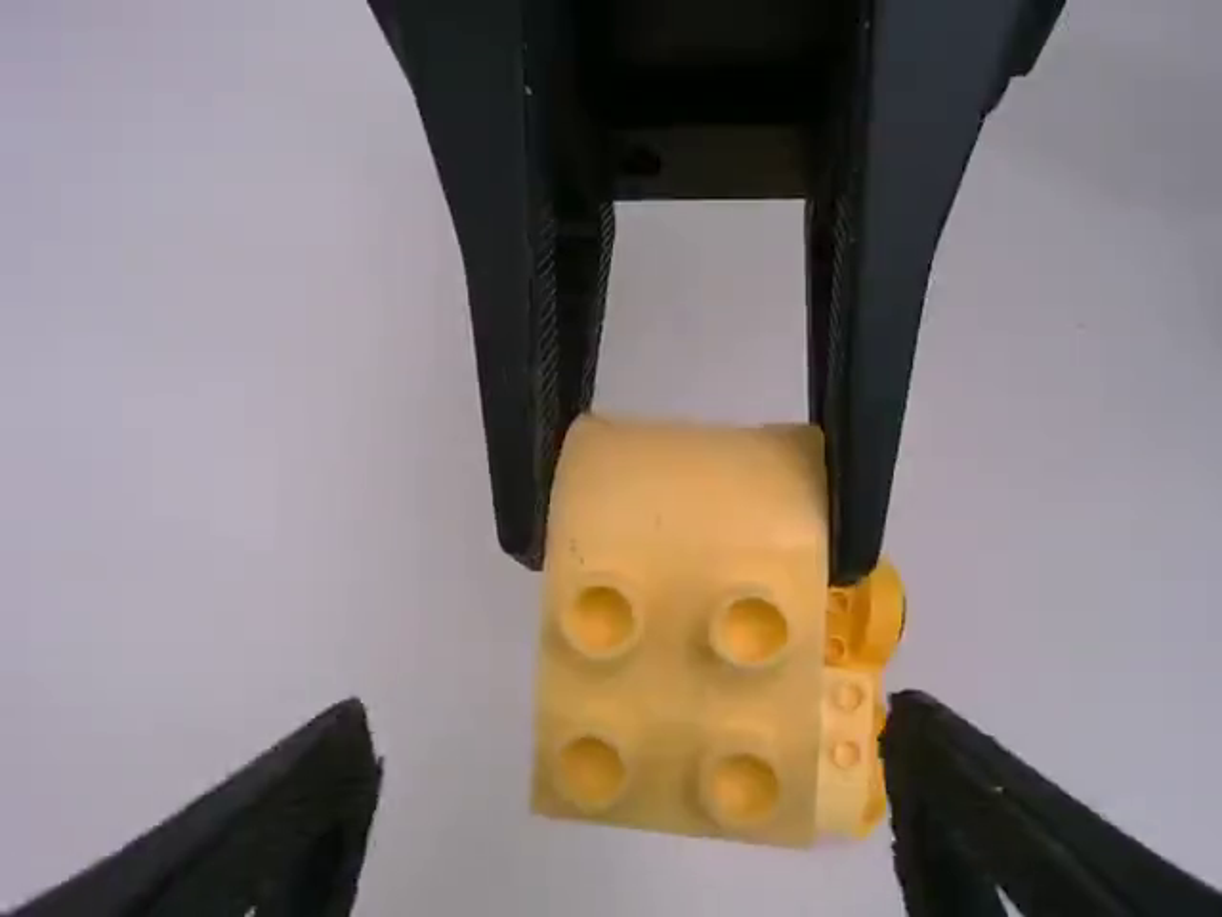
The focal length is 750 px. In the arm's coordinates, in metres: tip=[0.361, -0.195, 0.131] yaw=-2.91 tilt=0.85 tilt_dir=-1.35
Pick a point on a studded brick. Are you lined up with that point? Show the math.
Studded brick: pixel (674, 696)
Where the gripper would land if it went straight down: (631, 736)
Error right in the picture: about 0.004 m
Error up in the picture: about 0.003 m
Picture right, in the arm's axes = (cos(yaw), sin(yaw)) = (cos(-2.91), sin(-2.91)) = (-0.973, -0.230)
Picture up, in the arm's axes = (-sin(yaw), cos(yaw)) = (0.230, -0.973)
Move = error right * picture right + error up * picture up = 0.004 * (-0.973, -0.230) + 0.003 * (0.230, -0.973) = (-0.003, -0.004) m
Goal = tip + move = (0.361, -0.195) + (-0.003, -0.004) = (0.358, -0.199) m
Length of the move = sqrt((-0.003)^2 + (-0.004)^2) = 0.005 m
Lined up (within 0.02 m)? 0.005 < 0.02, so yes
